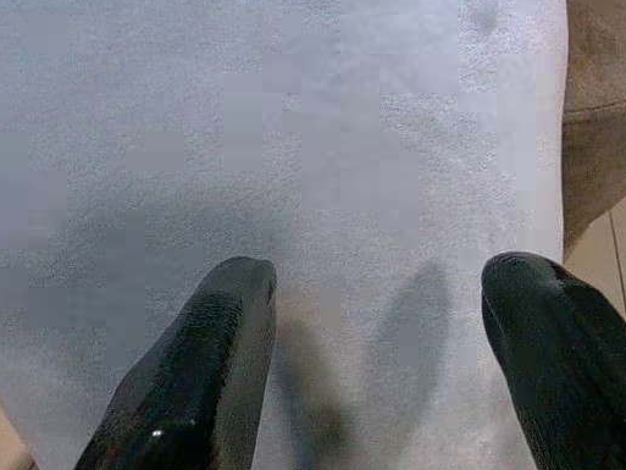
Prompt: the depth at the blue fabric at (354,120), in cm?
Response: 13.3 cm

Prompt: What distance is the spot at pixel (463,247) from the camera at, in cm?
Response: 13.9 cm

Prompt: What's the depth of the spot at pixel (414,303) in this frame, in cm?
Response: 13.7 cm

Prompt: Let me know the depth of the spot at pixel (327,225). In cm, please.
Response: 13.4 cm

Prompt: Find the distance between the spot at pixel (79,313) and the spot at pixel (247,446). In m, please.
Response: 0.085 m

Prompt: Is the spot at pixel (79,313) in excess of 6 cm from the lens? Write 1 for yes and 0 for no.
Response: 1

